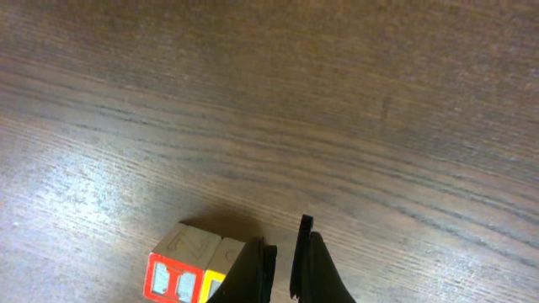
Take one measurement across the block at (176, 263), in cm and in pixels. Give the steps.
Real size ~ 3.0 cm
Edges: (149, 254), (204, 274)
Apparent size = sqrt((204 - 149)**2 + (274 - 254)**2) = 59 px
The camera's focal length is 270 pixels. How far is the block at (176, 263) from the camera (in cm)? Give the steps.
Depth = focal length * real size / apparent size = 270 * 3.0 / 59 = 13.7 cm
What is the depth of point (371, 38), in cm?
12.3
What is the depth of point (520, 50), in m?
0.115
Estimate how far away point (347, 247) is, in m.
0.152
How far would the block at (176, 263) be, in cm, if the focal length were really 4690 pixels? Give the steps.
Depth = focal length * real size / apparent size = 4690 * 3.0 / 59 = 238.5 cm
